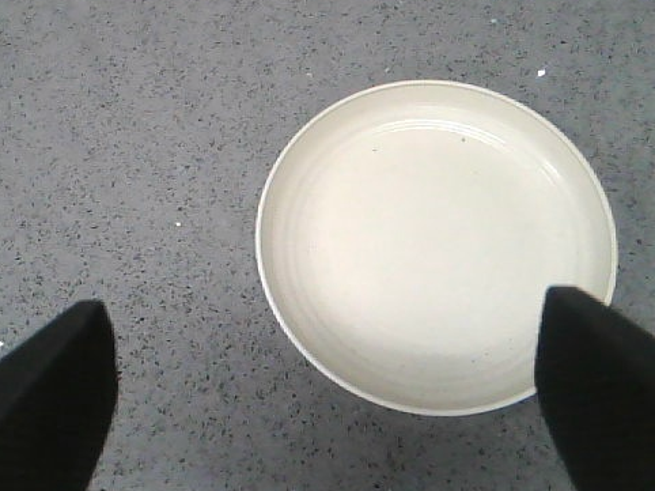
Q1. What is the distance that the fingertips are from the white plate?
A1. 0.279 m

